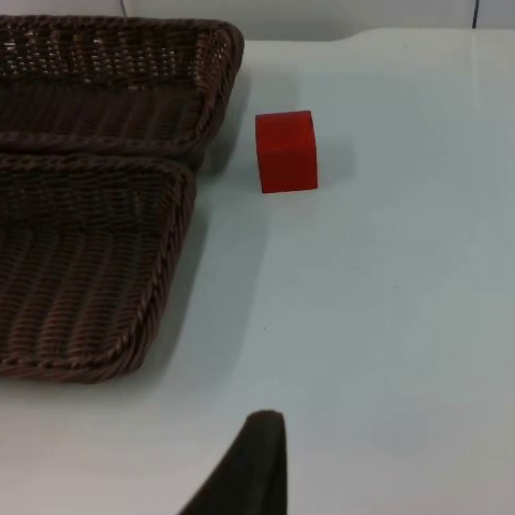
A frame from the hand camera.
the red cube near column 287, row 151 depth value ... 54.0 centimeters
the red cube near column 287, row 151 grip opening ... 5.0 centimeters
